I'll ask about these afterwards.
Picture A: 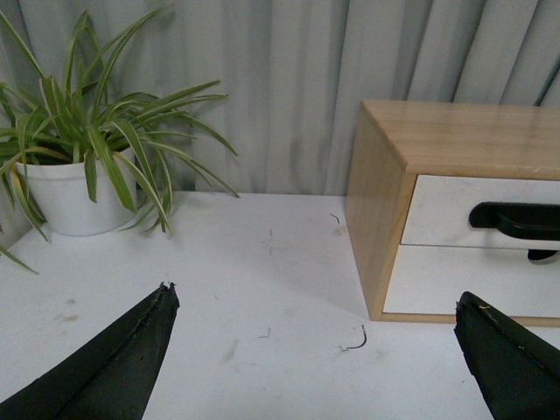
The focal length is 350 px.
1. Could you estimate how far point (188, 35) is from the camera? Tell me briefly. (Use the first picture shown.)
Close to 55.3 centimetres.
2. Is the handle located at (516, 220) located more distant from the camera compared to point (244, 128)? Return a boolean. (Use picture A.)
false
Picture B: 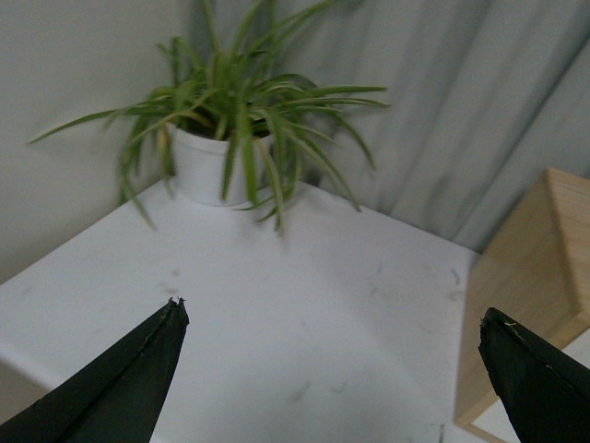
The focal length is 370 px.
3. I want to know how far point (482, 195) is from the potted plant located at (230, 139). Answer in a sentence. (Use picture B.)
My estimate is 40.2 centimetres.
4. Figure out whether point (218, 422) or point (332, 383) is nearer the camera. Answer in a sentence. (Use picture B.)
Point (218, 422) is in front.
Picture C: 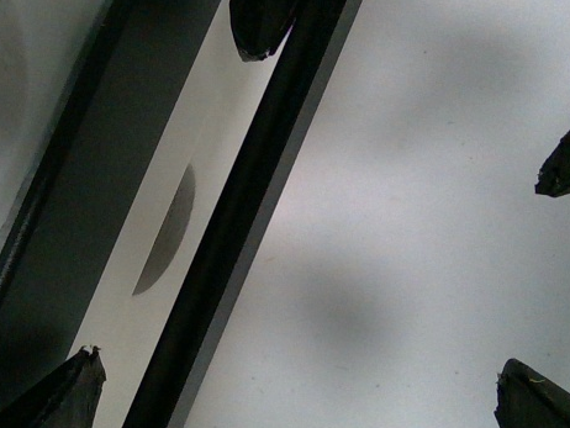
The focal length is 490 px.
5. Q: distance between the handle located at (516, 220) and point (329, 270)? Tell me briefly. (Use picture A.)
About 25.3 centimetres.
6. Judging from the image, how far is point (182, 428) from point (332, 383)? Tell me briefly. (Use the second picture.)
roughly 16.5 centimetres
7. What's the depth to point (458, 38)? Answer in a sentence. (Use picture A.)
The depth is 54.4 centimetres.
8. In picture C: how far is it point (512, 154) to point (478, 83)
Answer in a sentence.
The distance is about 3.9 centimetres.
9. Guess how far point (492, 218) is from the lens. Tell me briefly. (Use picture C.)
Approximately 23.4 centimetres.
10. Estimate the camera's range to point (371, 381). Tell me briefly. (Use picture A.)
Somewhere near 36.1 centimetres.
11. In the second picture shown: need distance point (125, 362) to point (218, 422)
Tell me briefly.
Approximately 33.2 centimetres.
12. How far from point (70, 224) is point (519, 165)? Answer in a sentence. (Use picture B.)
It comes to 63.6 centimetres.
